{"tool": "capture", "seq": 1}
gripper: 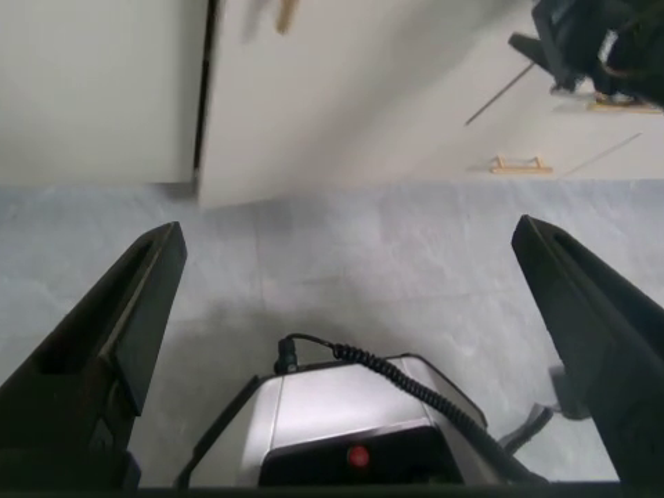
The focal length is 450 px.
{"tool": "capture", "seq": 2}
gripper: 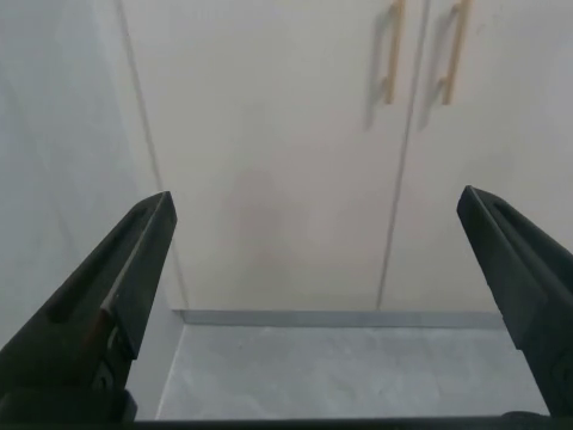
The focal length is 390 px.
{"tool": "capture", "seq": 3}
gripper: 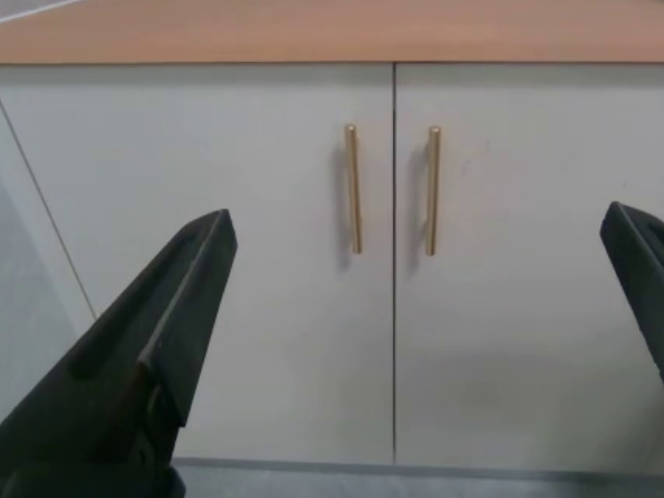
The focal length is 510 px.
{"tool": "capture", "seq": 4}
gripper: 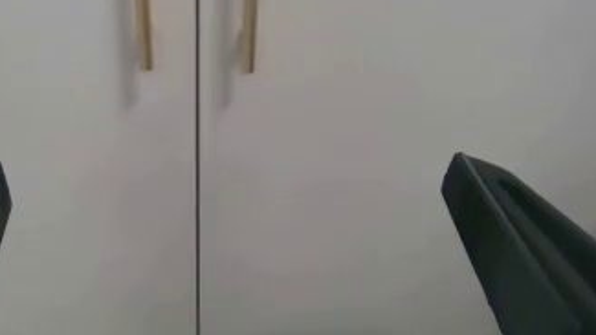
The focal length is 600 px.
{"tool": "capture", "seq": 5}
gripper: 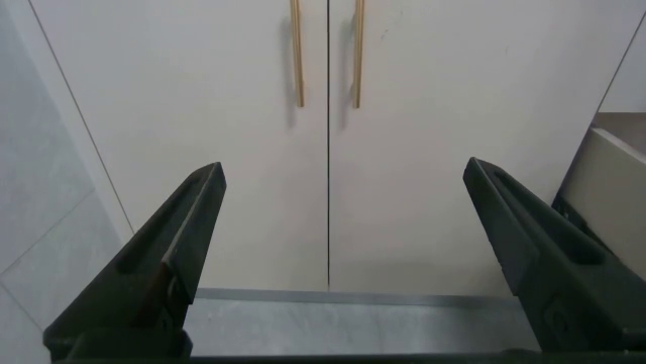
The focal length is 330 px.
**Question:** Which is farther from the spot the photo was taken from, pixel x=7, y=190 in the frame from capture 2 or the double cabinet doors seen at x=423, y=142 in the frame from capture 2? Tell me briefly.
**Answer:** The double cabinet doors seen at x=423, y=142 in the frame from capture 2 is deeper.

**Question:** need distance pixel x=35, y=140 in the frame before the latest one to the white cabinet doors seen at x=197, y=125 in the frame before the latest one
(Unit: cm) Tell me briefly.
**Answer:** The distance is about 14.9 cm.

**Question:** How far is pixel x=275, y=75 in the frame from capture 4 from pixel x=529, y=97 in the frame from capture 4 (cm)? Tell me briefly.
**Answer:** About 22.0 cm, straight-line.

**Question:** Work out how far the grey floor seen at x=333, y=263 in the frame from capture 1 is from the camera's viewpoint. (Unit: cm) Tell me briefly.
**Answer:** 92.2 cm or so.

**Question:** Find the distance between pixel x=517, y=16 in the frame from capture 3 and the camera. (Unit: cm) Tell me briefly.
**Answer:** Pixel x=517, y=16 in the frame from capture 3 sits about 52.1 cm away.

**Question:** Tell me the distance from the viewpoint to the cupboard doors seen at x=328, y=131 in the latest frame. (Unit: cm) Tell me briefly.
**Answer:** Roughly 52.7 cm from the viewpoint.

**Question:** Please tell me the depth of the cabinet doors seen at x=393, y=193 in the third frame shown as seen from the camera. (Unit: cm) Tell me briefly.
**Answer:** That's 53.9 cm.

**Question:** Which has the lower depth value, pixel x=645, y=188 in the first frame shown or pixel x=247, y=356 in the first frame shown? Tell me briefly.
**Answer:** Pixel x=247, y=356 in the first frame shown is in front.

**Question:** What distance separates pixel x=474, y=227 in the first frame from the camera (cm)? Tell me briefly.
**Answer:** Close to 106.8 cm.

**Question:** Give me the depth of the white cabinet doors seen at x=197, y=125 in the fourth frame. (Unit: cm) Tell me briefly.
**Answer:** Depth: 52.8 cm.

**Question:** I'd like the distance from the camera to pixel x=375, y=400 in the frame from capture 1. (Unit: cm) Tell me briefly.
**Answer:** Close to 61.8 cm.

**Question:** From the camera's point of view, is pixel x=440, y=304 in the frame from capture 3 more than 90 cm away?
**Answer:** No.

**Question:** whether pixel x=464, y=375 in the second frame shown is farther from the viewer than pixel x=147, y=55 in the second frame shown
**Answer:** Yes.

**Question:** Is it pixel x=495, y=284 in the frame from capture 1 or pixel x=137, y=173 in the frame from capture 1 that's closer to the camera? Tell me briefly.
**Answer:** The closer one is pixel x=137, y=173 in the frame from capture 1.

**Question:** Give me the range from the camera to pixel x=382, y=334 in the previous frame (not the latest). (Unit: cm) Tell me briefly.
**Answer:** About 69.7 cm.

